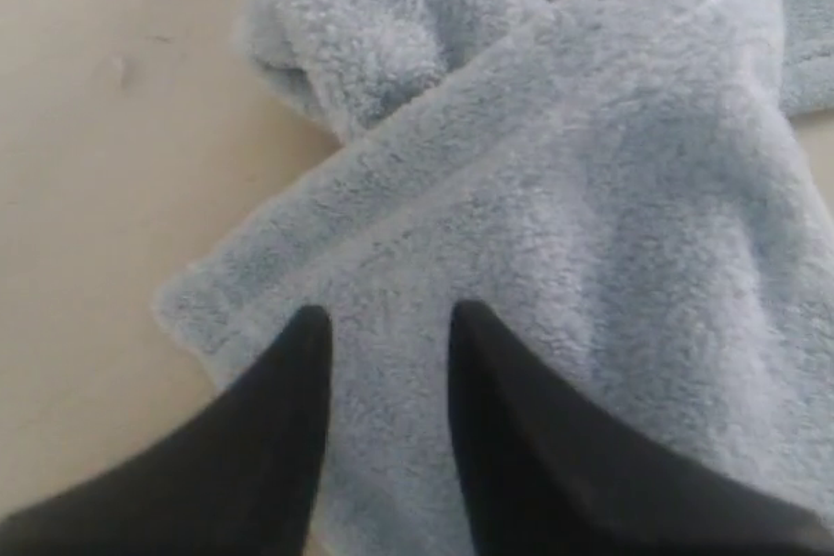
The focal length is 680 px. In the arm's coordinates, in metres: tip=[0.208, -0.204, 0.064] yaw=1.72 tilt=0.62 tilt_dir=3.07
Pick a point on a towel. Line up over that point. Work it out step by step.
Towel: at (583, 164)
Spot straight below the gripper: (363, 379)
Error right in the image ≈ 0.050 m
Error up in the image ≈ 0.051 m
Image right, in the arm's axes = (cos(yaw), sin(yaw)) = (cos(1.72), sin(1.72)) = (-0.149, 0.989)
Image up, in the arm's axes = (-sin(yaw), cos(yaw)) = (-0.989, -0.149)
Move = error right × image right + error up × image up = 0.050 × (-0.149, 0.989) + 0.051 × (-0.989, -0.149) = (-0.058, 0.042) m
Target = tip + move = (0.208, -0.204) + (-0.058, 0.042) = (0.150, -0.162) m
Distance to move = √((-0.058)² + 0.042²) = 0.072 m
Lined up already (within 0.02 m)? 0.072 ≥ 0.02, so no
